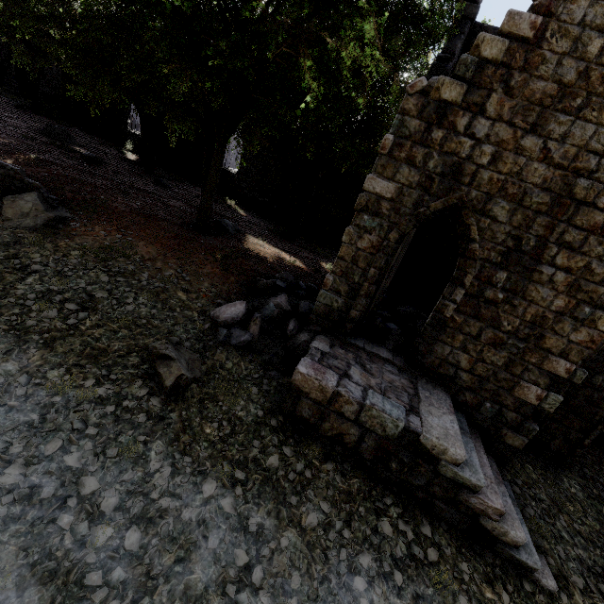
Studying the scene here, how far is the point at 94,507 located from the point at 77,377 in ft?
7.68

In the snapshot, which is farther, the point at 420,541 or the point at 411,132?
the point at 411,132

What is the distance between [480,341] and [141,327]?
7858 mm

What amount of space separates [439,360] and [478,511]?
308cm

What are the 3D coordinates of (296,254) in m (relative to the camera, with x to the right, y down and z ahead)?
(-0.25, -2.33, 14.75)

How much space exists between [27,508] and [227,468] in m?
2.61

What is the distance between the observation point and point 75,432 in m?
4.80

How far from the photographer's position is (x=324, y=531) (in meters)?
4.97

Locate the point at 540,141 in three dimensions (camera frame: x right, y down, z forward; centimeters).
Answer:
(459, -310, 582)

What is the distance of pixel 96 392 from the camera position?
5.35 meters

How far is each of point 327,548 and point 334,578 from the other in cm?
36

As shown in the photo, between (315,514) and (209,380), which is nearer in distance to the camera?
(315,514)

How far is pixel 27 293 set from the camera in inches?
256

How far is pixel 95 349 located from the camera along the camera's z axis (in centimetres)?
606

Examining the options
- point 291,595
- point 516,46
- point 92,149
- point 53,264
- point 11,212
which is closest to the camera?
point 291,595

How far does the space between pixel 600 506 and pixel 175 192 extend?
20.0m

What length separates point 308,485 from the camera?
5.47 meters

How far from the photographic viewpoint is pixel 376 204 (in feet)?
22.8

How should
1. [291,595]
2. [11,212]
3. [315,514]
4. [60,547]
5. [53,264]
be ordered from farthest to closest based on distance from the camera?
[11,212] > [53,264] > [315,514] > [291,595] > [60,547]

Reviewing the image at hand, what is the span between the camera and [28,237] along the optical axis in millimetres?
7500

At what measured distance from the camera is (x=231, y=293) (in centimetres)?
895

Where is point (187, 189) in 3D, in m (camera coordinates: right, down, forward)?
(-6.92, -6.81, 18.23)

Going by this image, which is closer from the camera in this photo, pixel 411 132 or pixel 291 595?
pixel 291 595
